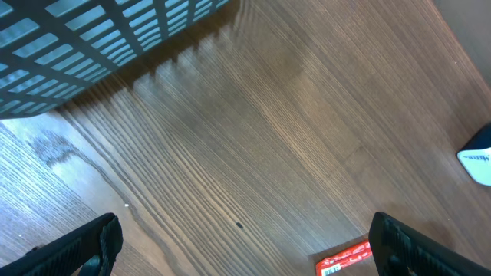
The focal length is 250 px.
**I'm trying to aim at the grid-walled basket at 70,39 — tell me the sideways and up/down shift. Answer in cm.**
12.7 to the left, 5.8 up

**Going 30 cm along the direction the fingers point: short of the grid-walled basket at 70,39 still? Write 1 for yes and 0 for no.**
0

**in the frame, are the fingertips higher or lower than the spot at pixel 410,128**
lower

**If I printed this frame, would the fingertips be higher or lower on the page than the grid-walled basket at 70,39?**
lower

